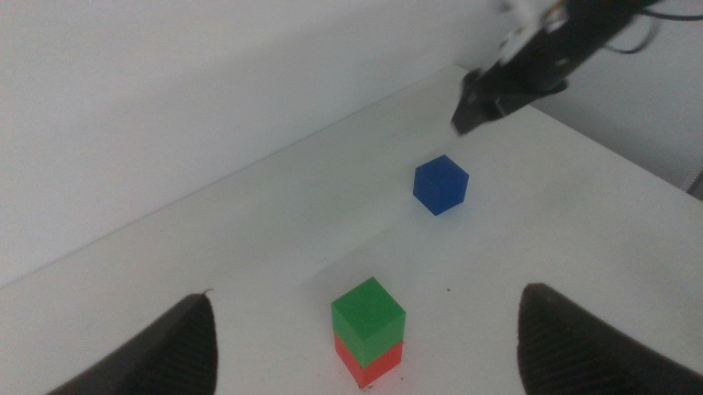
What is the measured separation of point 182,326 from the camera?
0.097m

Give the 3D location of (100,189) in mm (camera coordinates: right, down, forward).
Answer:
(-314, -13, 614)

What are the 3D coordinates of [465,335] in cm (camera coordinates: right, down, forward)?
(11.7, 14.6, 53.9)

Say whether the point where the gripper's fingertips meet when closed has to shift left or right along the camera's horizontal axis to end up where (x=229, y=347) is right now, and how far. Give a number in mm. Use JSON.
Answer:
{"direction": "left", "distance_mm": 143}

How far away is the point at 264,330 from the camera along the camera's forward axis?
0.554 m

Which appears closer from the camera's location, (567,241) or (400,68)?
(567,241)

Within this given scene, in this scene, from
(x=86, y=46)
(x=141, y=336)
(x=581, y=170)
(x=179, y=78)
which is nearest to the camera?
(x=141, y=336)

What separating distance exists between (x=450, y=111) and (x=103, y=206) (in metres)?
0.525

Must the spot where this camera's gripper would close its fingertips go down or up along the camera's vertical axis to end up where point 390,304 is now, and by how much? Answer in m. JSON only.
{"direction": "down", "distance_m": 0.069}

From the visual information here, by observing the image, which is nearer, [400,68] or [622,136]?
[400,68]

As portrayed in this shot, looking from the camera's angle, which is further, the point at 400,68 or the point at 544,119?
the point at 400,68

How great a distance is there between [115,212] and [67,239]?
2.52 inches

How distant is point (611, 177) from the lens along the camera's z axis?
687 millimetres

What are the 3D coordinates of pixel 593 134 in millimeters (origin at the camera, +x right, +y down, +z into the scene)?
(449, -125, 946)

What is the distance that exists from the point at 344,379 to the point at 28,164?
41.1 cm

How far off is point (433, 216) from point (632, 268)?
239 mm

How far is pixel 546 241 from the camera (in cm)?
61.8

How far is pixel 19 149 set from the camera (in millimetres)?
527

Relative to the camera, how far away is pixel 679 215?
0.636 m

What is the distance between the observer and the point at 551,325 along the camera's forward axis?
101 mm

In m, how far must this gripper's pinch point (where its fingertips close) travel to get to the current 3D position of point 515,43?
0.409

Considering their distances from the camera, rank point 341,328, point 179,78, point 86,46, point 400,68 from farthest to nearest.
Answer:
point 400,68 > point 179,78 > point 86,46 > point 341,328

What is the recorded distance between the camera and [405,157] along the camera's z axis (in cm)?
73.5

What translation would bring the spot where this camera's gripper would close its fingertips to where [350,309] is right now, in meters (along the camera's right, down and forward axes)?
(-0.009, 0.074, 0.342)

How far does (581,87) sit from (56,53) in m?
0.833

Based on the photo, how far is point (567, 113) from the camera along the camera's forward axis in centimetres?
97.5

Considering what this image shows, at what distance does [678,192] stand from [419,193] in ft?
1.123
